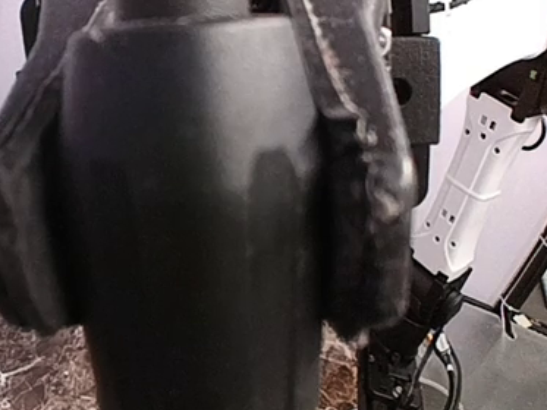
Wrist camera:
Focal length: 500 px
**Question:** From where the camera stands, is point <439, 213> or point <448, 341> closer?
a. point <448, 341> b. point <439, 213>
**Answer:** b. point <439, 213>

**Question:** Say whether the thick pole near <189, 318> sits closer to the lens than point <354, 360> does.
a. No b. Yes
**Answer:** b. Yes

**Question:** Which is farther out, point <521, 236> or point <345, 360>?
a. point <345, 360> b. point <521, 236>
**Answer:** b. point <521, 236>

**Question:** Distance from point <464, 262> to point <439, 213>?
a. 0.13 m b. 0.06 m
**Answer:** b. 0.06 m

